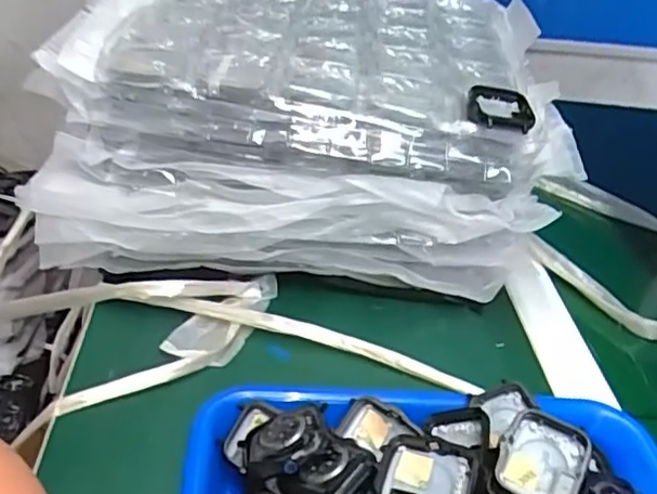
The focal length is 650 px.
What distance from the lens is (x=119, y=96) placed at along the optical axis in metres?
0.399

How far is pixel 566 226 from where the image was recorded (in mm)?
631

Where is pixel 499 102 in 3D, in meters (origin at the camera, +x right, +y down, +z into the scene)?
(0.109, -0.092, 0.412)

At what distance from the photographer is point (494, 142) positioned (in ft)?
1.310

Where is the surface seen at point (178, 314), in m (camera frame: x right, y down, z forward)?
(-0.102, 0.046, 0.436)

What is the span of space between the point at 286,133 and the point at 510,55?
0.203m

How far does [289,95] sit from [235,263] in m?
0.121

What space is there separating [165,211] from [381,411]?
0.193 metres

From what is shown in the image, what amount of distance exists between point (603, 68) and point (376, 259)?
3.679ft

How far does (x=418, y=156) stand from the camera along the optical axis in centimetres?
40.7

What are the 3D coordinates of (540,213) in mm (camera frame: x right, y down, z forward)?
(139, -22, 426)

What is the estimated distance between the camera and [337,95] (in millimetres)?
393

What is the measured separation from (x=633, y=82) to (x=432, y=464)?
1.359m

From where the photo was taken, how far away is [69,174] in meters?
0.430

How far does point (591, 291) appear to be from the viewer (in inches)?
19.34

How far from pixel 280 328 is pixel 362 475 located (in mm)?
143

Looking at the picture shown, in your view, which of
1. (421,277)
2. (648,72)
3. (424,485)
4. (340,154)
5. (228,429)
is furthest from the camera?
(648,72)

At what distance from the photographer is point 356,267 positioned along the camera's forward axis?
1.497 feet

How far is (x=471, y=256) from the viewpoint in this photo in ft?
1.456

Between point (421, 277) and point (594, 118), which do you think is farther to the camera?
point (594, 118)

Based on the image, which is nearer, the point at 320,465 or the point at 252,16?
the point at 320,465

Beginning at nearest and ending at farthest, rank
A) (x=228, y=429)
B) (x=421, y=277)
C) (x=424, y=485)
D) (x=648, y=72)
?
(x=424, y=485) → (x=228, y=429) → (x=421, y=277) → (x=648, y=72)

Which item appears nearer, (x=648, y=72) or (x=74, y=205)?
(x=74, y=205)
